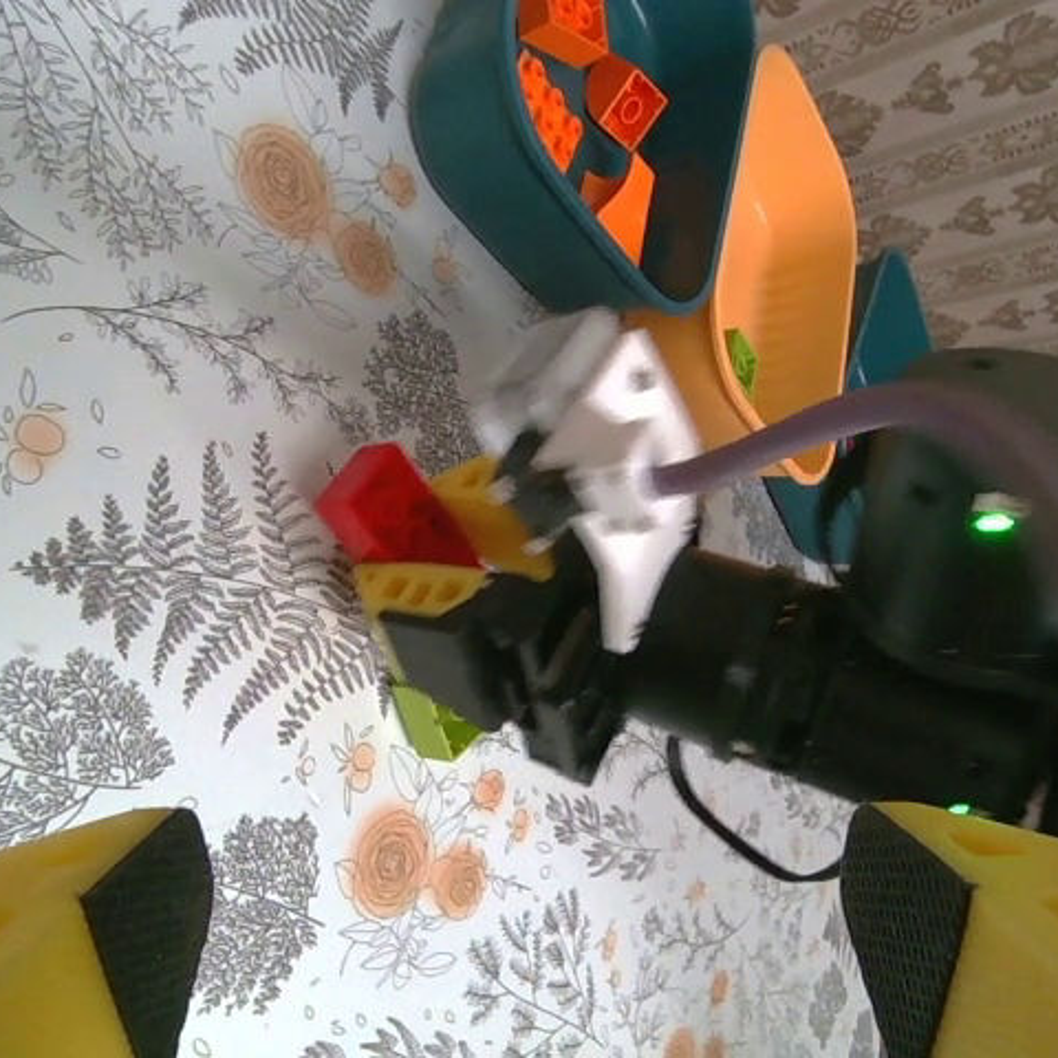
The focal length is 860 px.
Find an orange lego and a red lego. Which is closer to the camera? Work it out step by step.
Orange lego: pixel (627, 104), depth ≈ 44.2 cm
Red lego: pixel (378, 505), depth ≈ 28.6 cm
Comparison: 28.6 < 44.2
Answer: red lego
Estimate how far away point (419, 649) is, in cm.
26.1
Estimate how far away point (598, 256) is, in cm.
35.2
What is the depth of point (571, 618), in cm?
24.3
